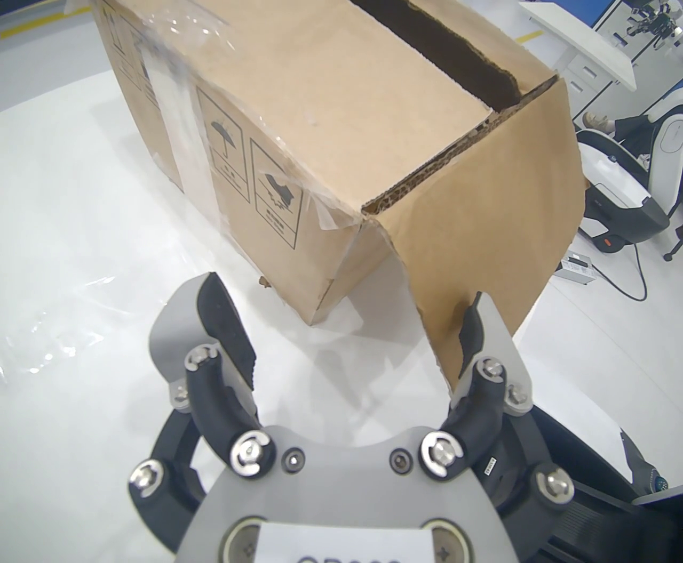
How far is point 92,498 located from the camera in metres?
0.15

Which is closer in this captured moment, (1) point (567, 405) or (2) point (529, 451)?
(2) point (529, 451)

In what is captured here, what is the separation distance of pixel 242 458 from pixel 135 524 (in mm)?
190

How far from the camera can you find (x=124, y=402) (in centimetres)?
17.6

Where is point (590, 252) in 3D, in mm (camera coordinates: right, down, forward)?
(1420, -170, 1419)

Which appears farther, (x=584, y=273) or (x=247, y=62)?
(x=584, y=273)

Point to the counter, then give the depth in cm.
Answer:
[79,214], 21.5 cm

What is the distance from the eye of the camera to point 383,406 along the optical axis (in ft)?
0.72

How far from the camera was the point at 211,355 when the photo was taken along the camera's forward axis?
7.8cm

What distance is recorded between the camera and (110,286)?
0.661 ft

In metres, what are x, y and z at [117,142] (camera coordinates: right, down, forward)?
(-0.243, -0.147, 0.252)

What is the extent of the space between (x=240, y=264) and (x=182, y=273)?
0.05 m

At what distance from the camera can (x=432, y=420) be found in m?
0.23

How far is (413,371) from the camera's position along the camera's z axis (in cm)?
23.9

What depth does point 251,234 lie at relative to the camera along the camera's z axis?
17.7cm

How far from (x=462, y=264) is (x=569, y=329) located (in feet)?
4.73

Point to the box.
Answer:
(320,106)

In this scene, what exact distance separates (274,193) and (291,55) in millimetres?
67
